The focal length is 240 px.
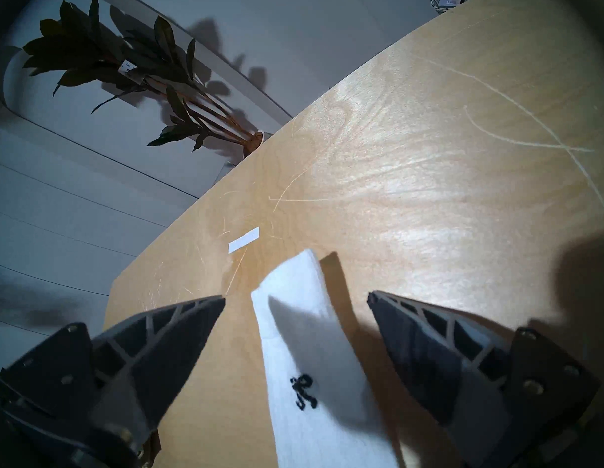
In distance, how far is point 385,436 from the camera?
8.9 centimetres

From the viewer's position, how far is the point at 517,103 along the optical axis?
0.308 ft

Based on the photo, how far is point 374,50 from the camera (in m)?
1.326

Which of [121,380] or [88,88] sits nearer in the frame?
[121,380]

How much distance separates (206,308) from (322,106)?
0.586ft

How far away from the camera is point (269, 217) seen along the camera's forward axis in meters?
0.198

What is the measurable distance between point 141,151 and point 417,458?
2.319 meters

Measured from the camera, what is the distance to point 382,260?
0.121 meters

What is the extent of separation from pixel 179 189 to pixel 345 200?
247.4cm

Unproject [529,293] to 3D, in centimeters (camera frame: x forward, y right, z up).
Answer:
(7.5, 8.4, -2.2)

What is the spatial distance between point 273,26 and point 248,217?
148.5cm

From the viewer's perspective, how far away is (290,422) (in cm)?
11.9

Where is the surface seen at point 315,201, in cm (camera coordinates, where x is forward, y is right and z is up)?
(16.7, 0.9, 2.2)

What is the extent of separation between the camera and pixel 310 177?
0.585 ft

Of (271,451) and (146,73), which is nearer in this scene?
(271,451)

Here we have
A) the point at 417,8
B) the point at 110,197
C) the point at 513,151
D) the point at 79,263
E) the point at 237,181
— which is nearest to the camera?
the point at 513,151

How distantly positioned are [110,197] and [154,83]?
1352 millimetres

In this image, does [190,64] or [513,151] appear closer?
[513,151]

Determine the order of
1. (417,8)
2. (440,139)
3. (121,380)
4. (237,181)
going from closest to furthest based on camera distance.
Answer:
(121,380), (440,139), (237,181), (417,8)

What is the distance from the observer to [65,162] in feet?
5.046

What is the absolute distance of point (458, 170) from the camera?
0.353 ft

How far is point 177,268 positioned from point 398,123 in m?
0.293

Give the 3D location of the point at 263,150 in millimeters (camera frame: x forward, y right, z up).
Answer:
(240, -38, 84)
